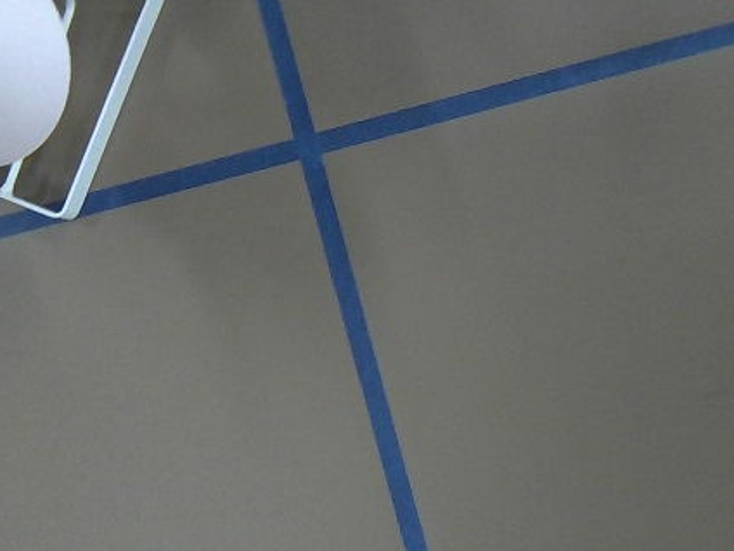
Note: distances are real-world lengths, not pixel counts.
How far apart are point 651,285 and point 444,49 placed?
138 millimetres

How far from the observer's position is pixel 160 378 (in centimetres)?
36.4

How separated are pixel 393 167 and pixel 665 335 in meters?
0.141

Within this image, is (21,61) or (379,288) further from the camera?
(379,288)

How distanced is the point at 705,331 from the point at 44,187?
0.300m

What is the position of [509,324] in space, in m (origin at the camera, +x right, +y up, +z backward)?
(0.063, -0.022, -0.355)

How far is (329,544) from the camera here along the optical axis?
35.9 cm

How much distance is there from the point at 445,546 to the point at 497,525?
2.5 centimetres

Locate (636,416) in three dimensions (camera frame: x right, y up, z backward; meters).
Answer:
(0.119, -0.063, -0.351)

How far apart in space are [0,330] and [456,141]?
0.221 m

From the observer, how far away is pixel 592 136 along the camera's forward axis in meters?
0.354

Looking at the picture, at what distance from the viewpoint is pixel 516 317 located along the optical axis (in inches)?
13.97

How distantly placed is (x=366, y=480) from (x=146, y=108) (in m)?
0.193

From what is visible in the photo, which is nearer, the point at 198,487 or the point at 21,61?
the point at 21,61

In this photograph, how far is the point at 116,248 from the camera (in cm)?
36.6

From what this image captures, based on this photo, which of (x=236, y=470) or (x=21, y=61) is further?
(x=236, y=470)

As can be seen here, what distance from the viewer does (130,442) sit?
1.196ft

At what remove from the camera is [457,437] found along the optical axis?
14.01 inches

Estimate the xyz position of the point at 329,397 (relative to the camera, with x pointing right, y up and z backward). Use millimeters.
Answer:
(-17, -55, -359)

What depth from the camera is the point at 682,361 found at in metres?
0.350

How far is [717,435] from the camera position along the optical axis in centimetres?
34.9
